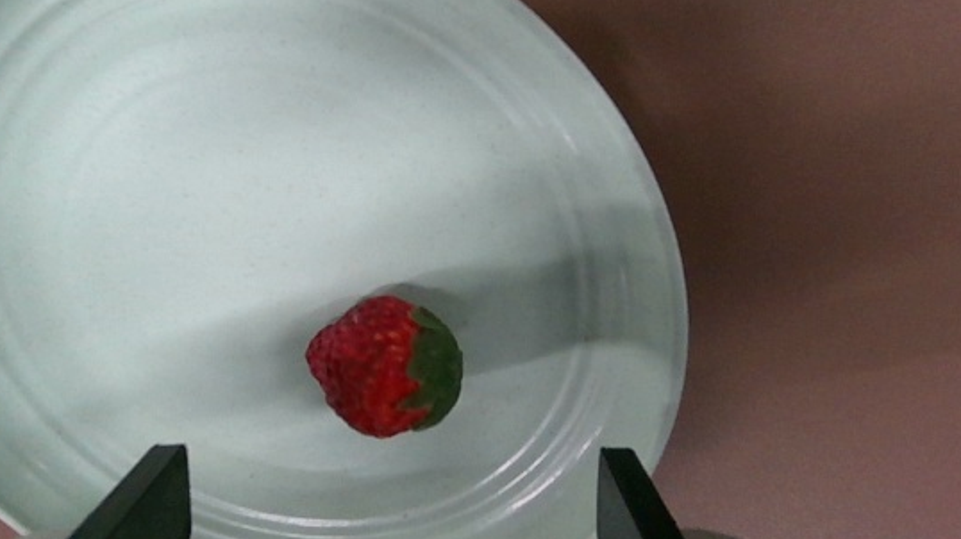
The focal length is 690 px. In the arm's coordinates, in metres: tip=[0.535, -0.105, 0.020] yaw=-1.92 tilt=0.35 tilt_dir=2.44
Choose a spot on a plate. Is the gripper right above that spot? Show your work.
Plate: pixel (181, 116)
Where the gripper would land: (412, 394)
Gap right in the picture ≈ -0.052 m
Gap up in the picture ≈ 0.077 m
Picture right, in the arm's axes = (cos(yaw), sin(yaw)) = (cos(-1.92), sin(-1.92)) = (-0.342, -0.940)
Picture up, in the arm's axes = (-sin(yaw), cos(yaw)) = (0.940, -0.342)
Move = gap right * picture right + gap up * picture up = -0.052 * (-0.342, -0.940) + 0.077 * (0.940, -0.342) = (0.090, 0.023) m
New position = tip + move = (0.535, -0.105) + (0.090, 0.023) = (0.625, -0.082) m
Length of the move = sqrt(0.090^2 + 0.023^2) = 0.093 m
Lined up (within 0.02 m)? 0.093 >= 0.02, so no
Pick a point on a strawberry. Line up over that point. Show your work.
Strawberry: pixel (384, 363)
Where the gripper would land: (412, 394)
Gap right in the picture ≈ -0.001 m
Gap up in the picture ≈ 0.028 m
Picture right, in the arm's axes = (cos(yaw), sin(yaw)) = (cos(-1.92), sin(-1.92)) = (-0.342, -0.940)
Picture up, in the arm's axes = (-sin(yaw), cos(yaw)) = (0.940, -0.342)
Move = gap right * picture right + gap up * picture up = -0.001 * (-0.342, -0.940) + 0.028 * (0.940, -0.342) = (0.027, -0.009) m
New position = tip + move = (0.535, -0.105) + (0.027, -0.009) = (0.562, -0.114) m
Length of the move = sqrt(0.027^2 + (-0.009)^2) = 0.028 m
Already lined up (within 0.02 m)? 0.028 >= 0.02, so no
